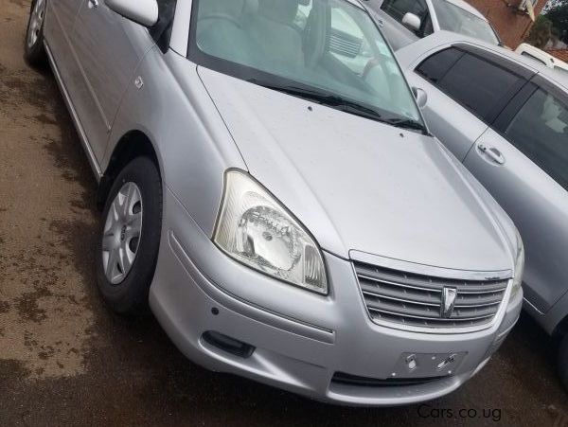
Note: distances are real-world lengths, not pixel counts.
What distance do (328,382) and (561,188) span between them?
2372 millimetres

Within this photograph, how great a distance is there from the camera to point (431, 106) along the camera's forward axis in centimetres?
465

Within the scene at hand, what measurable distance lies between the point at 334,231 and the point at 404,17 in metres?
5.18

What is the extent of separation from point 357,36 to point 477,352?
211 cm

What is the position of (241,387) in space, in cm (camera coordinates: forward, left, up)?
(258, 18, -76)

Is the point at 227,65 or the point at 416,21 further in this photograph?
the point at 416,21

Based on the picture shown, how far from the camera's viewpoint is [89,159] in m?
3.30

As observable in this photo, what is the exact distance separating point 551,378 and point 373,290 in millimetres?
2185

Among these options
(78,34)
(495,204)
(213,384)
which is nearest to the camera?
(213,384)

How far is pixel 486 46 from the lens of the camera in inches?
194

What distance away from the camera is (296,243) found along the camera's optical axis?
2.09m

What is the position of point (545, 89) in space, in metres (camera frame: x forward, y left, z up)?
(4.26, -1.90, 0.90)

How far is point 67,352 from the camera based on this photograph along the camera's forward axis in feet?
7.95

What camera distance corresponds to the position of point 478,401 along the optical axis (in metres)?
3.11

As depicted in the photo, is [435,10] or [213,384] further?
[435,10]

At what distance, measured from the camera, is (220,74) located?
2664mm

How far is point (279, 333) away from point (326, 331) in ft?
0.53

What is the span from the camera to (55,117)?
4.41 metres

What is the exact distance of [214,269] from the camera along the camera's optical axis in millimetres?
2031

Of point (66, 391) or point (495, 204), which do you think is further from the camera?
point (495, 204)

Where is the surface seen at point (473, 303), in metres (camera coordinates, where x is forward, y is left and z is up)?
(2.37, -0.77, -0.36)

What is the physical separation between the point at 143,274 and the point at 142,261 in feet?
0.16

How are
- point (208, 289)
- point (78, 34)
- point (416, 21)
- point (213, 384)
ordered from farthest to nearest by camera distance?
point (416, 21) > point (78, 34) > point (213, 384) > point (208, 289)
